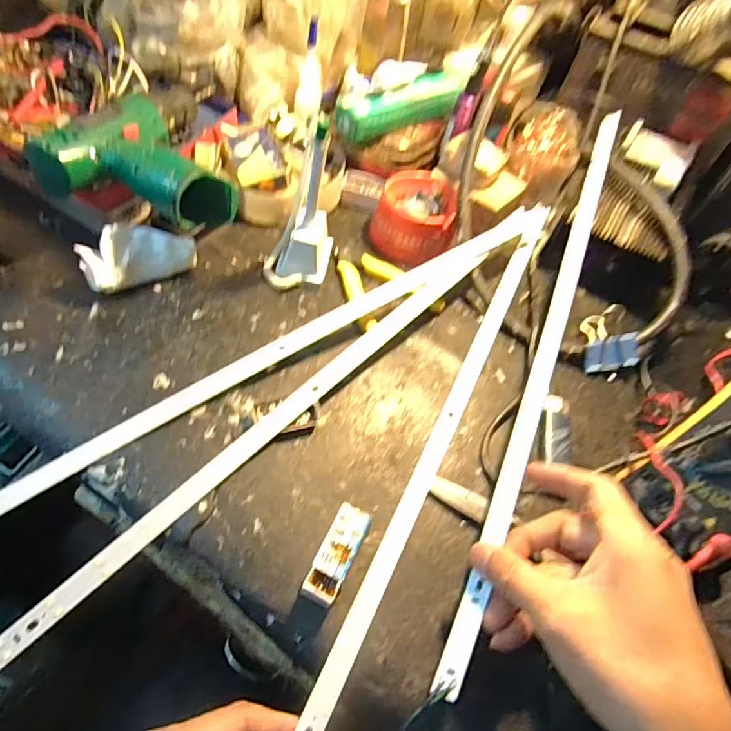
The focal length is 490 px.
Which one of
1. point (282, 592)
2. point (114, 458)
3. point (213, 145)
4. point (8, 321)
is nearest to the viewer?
point (282, 592)

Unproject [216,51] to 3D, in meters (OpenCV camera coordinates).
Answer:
(-0.159, -0.321, 0.521)

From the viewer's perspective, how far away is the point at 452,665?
0.257 m

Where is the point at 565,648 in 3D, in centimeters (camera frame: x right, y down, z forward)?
(9.0, 13.1, 22.3)

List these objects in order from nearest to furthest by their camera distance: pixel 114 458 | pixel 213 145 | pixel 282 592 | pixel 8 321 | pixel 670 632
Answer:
pixel 670 632 → pixel 282 592 → pixel 114 458 → pixel 8 321 → pixel 213 145

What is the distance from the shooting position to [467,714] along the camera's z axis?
27.5 cm

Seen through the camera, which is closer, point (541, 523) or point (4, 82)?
point (541, 523)

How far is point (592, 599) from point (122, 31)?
2.033 ft

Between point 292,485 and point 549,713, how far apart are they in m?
0.205

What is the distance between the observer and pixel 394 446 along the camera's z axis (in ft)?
1.220

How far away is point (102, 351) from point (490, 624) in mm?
336

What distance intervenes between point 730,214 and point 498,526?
15.63 inches

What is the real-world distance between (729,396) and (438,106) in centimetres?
38.8

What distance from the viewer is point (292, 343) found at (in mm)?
389

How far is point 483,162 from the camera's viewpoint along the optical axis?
52.6cm

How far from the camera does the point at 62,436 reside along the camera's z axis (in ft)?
1.084

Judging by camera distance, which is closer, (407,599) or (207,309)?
(407,599)

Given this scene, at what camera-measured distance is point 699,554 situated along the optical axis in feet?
1.071

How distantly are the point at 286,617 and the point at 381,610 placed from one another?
60 millimetres

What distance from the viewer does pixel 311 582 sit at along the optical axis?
284 millimetres

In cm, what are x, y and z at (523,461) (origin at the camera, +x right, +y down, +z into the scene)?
(10.3, 6.6, 33.1)

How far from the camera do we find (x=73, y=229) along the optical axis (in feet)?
1.499
